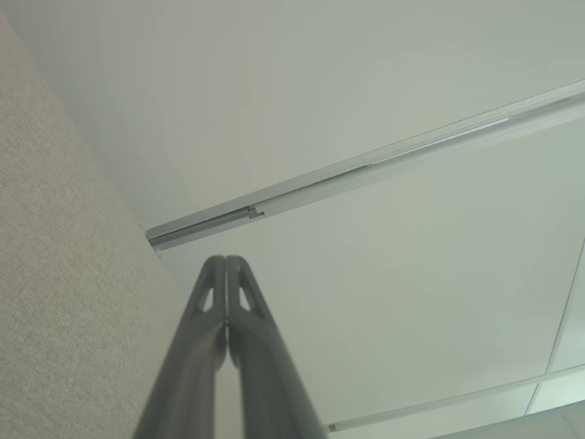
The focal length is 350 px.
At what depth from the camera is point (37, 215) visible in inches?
8.42

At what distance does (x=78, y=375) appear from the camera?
0.681 feet

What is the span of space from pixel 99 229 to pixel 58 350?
12.4 centimetres

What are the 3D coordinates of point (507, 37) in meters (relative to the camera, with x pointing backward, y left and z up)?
(-0.539, -0.302, 0.259)

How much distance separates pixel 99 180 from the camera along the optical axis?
32.7cm

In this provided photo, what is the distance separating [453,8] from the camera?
0.503m

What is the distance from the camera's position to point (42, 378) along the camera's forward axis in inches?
7.03

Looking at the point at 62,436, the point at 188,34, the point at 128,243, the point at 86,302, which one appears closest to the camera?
the point at 62,436

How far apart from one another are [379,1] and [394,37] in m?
0.055

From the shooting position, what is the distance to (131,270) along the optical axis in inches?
12.89

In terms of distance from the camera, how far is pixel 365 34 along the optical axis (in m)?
0.510

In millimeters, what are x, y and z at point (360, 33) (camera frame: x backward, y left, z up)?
(-508, -94, 261)

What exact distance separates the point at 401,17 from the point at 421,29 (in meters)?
0.034

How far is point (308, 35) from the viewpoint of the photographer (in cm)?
49.7

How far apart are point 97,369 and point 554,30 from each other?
70.3cm

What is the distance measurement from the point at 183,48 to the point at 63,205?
324mm

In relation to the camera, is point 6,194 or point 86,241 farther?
point 86,241

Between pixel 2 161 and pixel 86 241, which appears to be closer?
pixel 2 161

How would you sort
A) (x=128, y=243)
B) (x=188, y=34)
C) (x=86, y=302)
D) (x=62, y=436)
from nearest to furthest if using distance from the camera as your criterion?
(x=62, y=436)
(x=86, y=302)
(x=128, y=243)
(x=188, y=34)

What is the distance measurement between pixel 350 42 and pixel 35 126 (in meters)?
0.429

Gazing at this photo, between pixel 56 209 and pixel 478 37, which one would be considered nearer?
pixel 56 209

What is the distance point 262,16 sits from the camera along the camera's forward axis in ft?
1.548

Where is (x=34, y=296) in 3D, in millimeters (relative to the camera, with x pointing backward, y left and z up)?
(-191, 158, -48)
